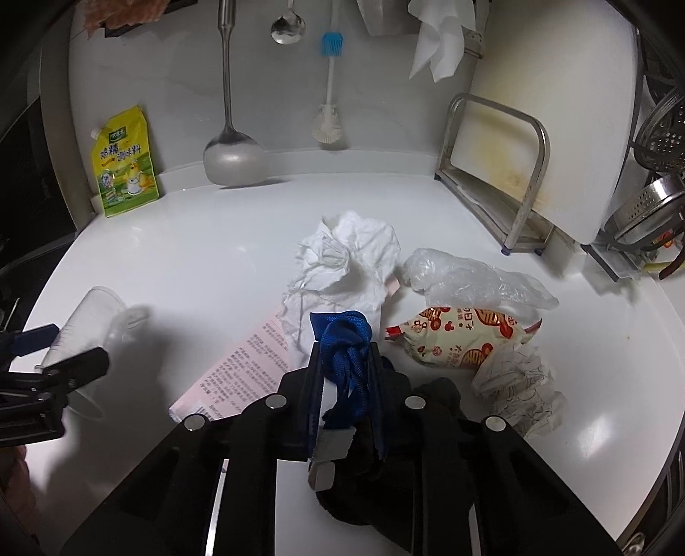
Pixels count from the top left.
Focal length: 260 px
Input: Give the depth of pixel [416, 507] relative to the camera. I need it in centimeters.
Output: 4.4 centimeters.
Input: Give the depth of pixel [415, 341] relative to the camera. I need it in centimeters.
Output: 15.6 centimeters.
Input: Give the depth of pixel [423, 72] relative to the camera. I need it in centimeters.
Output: 28.6 centimeters.
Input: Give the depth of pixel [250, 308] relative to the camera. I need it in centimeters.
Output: 20.3 centimeters.
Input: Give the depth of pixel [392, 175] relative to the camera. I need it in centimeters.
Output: 40.8 centimeters.
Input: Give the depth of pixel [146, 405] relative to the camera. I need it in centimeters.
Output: 13.5 centimeters.
